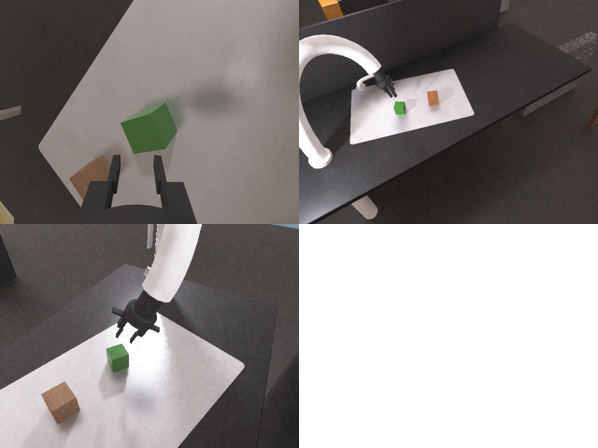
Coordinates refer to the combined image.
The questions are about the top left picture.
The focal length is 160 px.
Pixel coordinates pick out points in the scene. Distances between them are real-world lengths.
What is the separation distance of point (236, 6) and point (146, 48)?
0.328ft

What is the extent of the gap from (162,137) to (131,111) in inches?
3.20

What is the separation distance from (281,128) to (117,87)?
0.666 ft

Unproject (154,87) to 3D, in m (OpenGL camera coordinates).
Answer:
(0.005, 0.033, -0.219)

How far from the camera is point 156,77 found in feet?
0.699

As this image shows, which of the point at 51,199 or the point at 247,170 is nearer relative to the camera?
the point at 247,170

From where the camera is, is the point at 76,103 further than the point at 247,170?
Yes

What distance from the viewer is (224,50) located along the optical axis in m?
0.174

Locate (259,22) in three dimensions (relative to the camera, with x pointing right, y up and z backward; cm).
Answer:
(10.0, 8.2, -15.6)

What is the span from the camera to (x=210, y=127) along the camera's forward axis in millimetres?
205

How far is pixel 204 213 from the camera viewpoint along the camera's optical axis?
0.249 meters

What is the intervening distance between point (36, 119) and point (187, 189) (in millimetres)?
373

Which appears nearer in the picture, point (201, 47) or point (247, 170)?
point (201, 47)

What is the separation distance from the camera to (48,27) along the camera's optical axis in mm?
267

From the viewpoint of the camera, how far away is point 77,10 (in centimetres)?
23.3

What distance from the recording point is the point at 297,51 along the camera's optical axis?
15.2 cm

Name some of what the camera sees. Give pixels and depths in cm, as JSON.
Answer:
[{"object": "block", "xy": [150, 128], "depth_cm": 18.3}, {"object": "cube", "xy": [90, 174], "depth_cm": 26.9}]

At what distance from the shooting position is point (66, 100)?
0.307 metres
